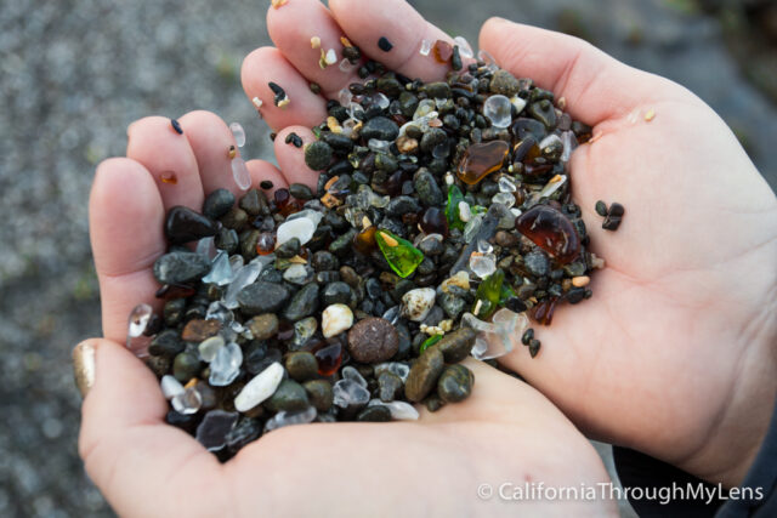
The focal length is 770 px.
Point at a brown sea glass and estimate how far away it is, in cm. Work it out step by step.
Pixel: (550, 232)
Edges: (523, 212), (578, 254)
Apparent size = √((578 - 523)² + (254 - 212)²) = 69 px
Actual size ≈ 1.6 cm
Depth = focal length × actual size / apparent size = 770 × 1.6 / 69 = 17.9 cm
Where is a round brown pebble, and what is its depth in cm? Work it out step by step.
Pixel: (424, 375)
Edges: (410, 400), (438, 349)
Apparent size = √((438 - 410)² + (400 - 349)²) = 58 px
Actual size ≈ 1.3 cm
Depth = focal length × actual size / apparent size = 770 × 1.3 / 58 = 17.3 cm
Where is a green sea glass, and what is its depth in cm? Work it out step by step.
Pixel: (398, 252)
Edges: (375, 232), (414, 268)
Apparent size = √((414 - 375)² + (268 - 232)²) = 53 px
Actual size ≈ 1.3 cm
Depth = focal length × actual size / apparent size = 770 × 1.3 / 53 = 18.9 cm
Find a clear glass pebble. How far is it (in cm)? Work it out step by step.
Pixel: (290, 419)
Edges: (265, 425), (316, 413)
Apparent size = √((316 - 265)² + (425 - 413)²) = 52 px
Actual size ≈ 1.1 cm
Depth = focal length × actual size / apparent size = 770 × 1.1 / 52 = 16.3 cm
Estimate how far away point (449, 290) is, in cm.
19.0
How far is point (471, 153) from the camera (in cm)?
19.5
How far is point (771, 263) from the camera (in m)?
0.175
